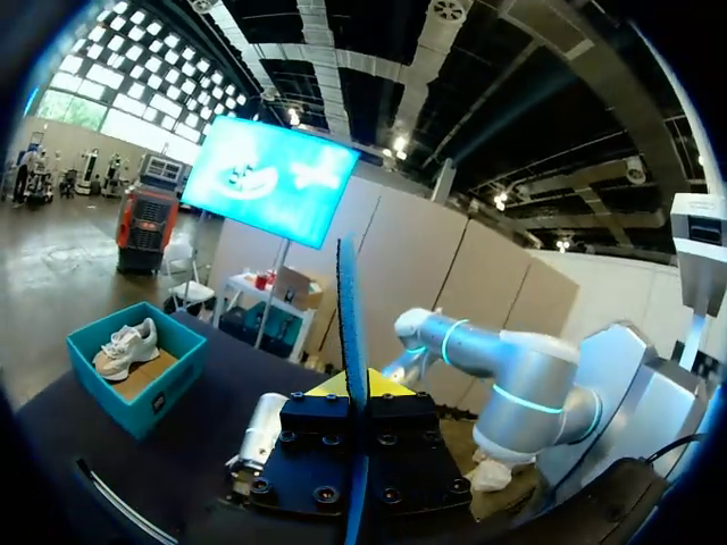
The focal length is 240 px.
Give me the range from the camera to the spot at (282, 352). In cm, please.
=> 184 centimetres.
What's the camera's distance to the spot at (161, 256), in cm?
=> 241 centimetres.
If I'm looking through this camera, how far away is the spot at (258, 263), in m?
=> 2.29 metres.
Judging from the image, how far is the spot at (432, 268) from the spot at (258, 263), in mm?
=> 1684 millimetres.
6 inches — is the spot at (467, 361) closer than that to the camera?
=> No.
